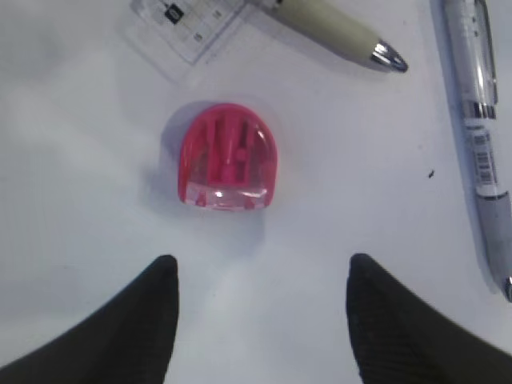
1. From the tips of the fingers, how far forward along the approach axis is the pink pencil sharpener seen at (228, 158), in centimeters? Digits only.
3.5
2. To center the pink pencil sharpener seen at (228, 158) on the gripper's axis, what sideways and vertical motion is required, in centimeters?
1.3 left and 2.8 up
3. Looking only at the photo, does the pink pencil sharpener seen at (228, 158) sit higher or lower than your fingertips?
higher
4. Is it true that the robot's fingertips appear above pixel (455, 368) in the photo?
yes
